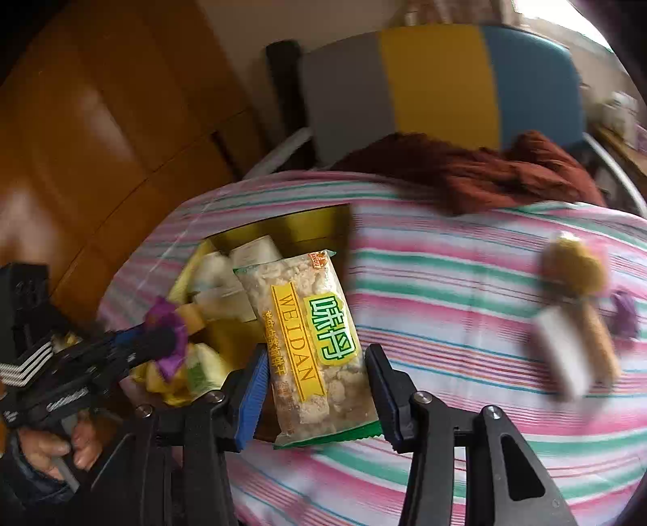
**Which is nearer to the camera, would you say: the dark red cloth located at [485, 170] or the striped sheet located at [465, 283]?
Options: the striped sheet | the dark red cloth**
the striped sheet

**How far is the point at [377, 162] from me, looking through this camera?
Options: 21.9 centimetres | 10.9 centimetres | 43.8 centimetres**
43.8 centimetres

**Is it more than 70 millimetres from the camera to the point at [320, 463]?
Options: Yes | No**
Yes

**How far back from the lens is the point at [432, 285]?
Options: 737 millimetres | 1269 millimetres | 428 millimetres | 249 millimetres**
249 millimetres

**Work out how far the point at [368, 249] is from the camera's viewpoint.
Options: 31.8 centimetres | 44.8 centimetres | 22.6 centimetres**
31.8 centimetres

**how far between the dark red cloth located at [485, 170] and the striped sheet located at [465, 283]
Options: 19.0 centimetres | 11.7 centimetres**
19.0 centimetres

